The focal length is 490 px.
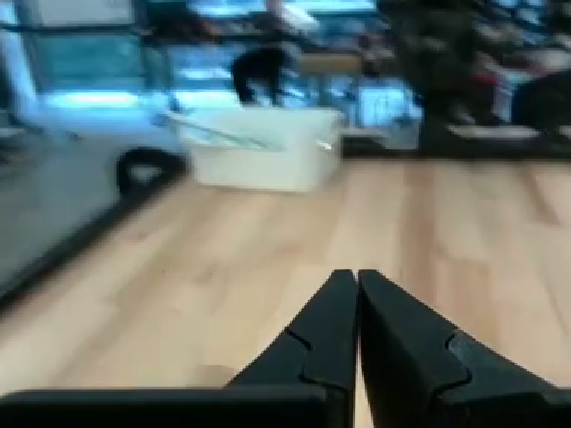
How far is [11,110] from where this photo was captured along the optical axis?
168.97 inches

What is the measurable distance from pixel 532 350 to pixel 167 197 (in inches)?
18.74

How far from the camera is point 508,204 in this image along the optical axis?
0.558 meters

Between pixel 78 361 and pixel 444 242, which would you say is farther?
pixel 444 242

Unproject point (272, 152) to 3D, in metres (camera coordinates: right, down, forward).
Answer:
(-0.015, -0.078, 0.620)

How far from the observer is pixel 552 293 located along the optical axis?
0.393 meters

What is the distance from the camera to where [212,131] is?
2.230ft

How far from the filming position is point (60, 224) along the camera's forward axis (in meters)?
2.820

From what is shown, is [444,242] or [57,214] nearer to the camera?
[444,242]

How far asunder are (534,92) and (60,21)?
15.156 ft

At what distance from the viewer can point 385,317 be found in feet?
0.265

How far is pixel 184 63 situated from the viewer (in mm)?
3880

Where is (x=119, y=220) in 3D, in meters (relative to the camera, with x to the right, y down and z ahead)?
(-0.195, 0.007, 0.585)

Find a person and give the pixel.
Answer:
(272, 44)

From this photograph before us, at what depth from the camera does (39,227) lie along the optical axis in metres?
2.803

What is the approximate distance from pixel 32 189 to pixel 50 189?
140 mm

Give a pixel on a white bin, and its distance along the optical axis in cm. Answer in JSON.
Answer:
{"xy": [263, 162], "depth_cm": 63.2}

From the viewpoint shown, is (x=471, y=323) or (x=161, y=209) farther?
(x=161, y=209)

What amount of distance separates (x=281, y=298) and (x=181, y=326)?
0.283ft
